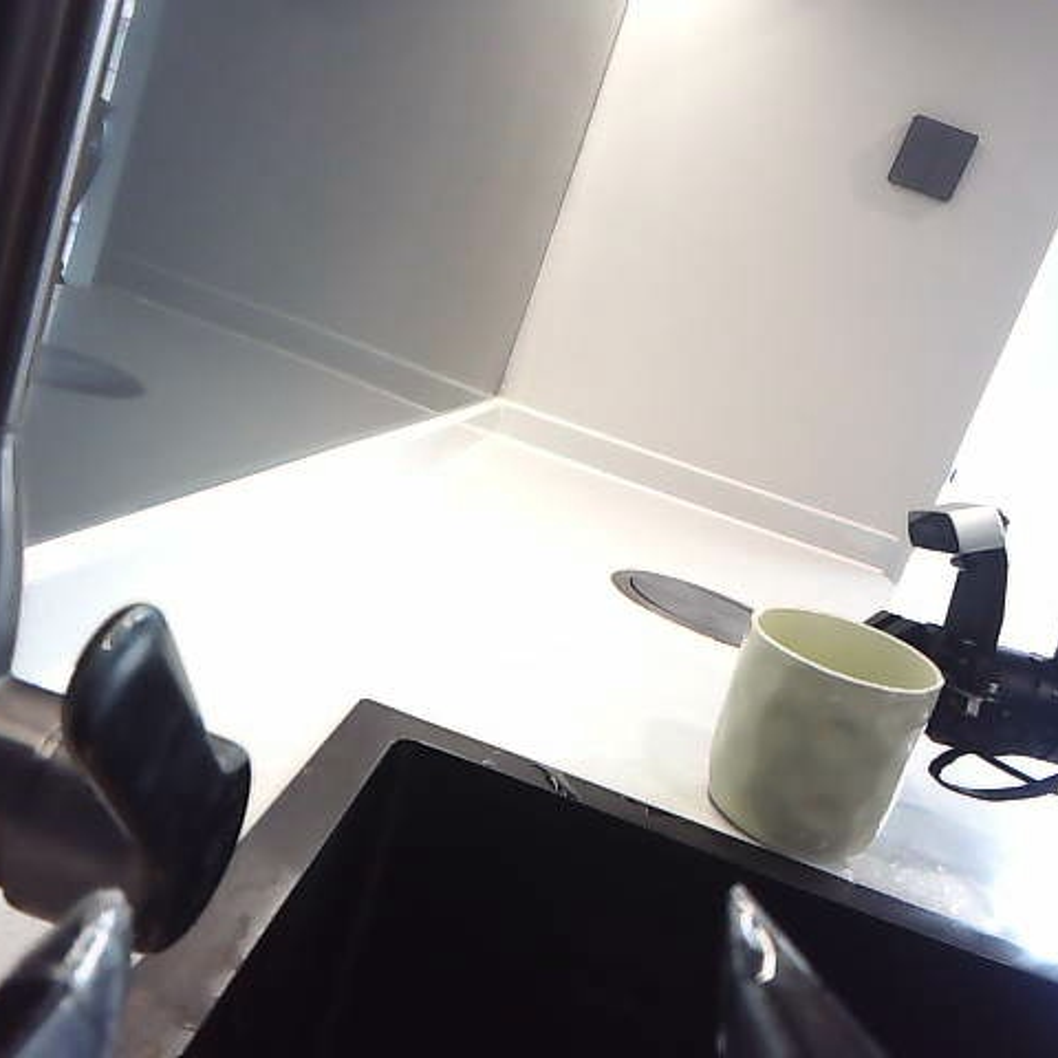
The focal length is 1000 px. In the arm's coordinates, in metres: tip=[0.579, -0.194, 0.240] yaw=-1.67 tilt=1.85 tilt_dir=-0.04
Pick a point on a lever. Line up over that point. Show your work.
Lever: at (159, 761)
Where the gripper would land: below the picture
Gap right in the picture: about -0.043 m
Gap up in the picture: about 0.058 m
Picture right, in the arm's axes = (cos(yaw), sin(yaw)) = (cos(-1.67), sin(-1.67)) = (-0.099, -0.995)
Picture up, in the arm's axes = (-sin(yaw), cos(yaw)) = (0.995, -0.099)
Move = gap right * picture right + gap up * picture up = -0.043 * (-0.099, -0.995) + 0.058 * (0.995, -0.099) = (0.062, 0.037) m
New position = tip + move = (0.579, -0.194) + (0.062, 0.037) = (0.641, -0.157) m
Distance to move = sqrt(0.062^2 + 0.037^2) = 0.072 m
Already lined up (within 0.02 m)? 0.072 >= 0.02, so no
